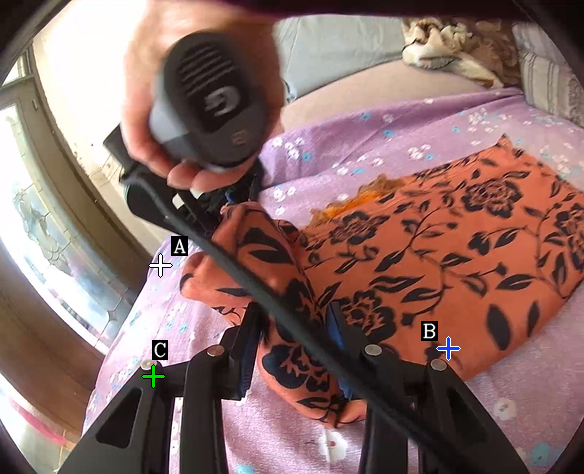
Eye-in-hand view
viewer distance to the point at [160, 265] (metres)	0.63
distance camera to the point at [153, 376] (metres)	0.06
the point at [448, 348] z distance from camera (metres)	0.11
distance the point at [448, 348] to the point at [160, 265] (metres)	0.74
